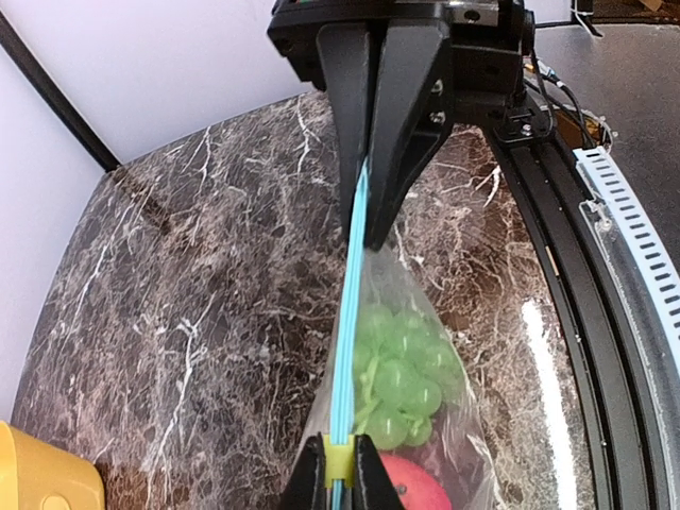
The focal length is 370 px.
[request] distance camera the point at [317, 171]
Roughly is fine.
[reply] Estimated at 42 centimetres.
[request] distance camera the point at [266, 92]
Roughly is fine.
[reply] Estimated at 63 centimetres.
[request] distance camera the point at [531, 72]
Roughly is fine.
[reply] Estimated at 39 centimetres.
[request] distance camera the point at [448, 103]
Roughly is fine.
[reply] Estimated at 13 centimetres.
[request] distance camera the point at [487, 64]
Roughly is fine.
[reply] Estimated at 12 centimetres.
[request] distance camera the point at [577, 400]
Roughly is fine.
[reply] Estimated at 20 centimetres.
